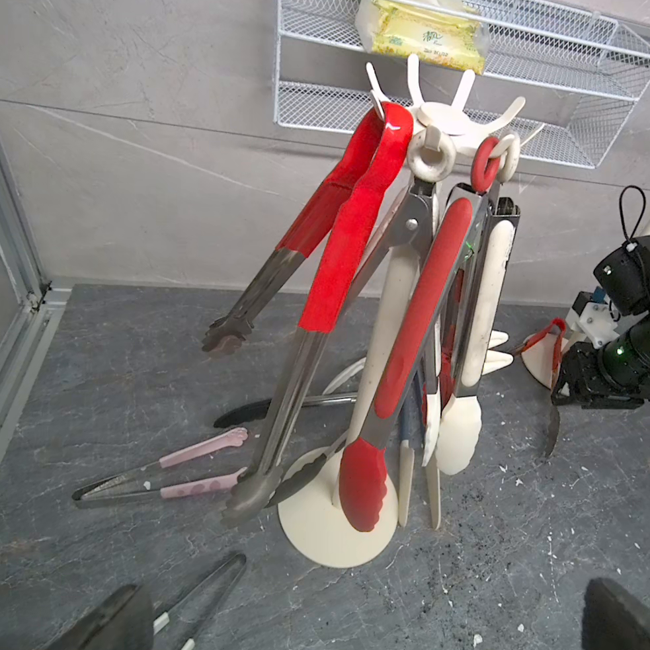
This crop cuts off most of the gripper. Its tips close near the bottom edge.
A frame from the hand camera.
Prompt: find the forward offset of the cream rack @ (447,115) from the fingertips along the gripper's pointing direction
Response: Along where the gripper points, the separation between its tips and the cream rack @ (447,115) is 7.7 inches.

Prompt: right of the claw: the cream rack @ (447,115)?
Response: Yes

